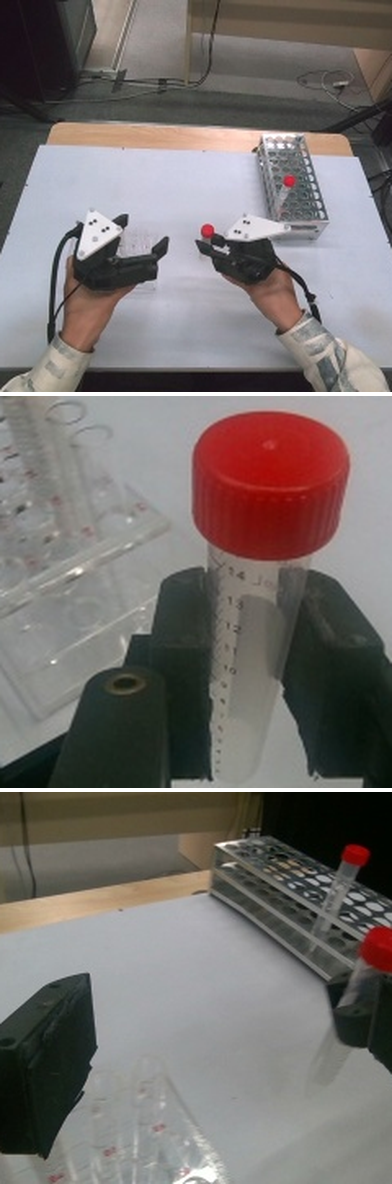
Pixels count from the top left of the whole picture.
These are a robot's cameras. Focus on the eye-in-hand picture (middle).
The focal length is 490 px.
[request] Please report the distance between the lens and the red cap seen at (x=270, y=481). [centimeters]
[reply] Around 5.1 centimeters.
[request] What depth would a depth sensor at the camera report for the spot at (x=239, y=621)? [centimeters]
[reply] Around 7.0 centimeters.
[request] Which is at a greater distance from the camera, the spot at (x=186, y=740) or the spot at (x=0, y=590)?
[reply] The spot at (x=0, y=590).
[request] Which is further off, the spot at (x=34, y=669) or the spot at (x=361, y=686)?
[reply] The spot at (x=34, y=669).
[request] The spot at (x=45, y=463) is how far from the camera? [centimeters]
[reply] Around 21.4 centimeters.
